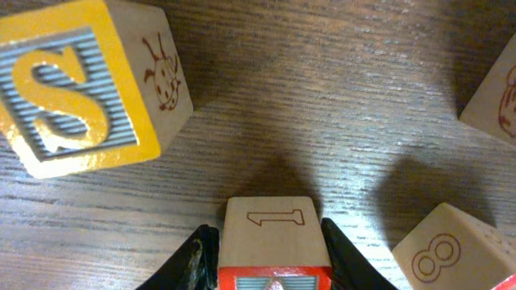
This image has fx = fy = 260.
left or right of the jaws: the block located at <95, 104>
left

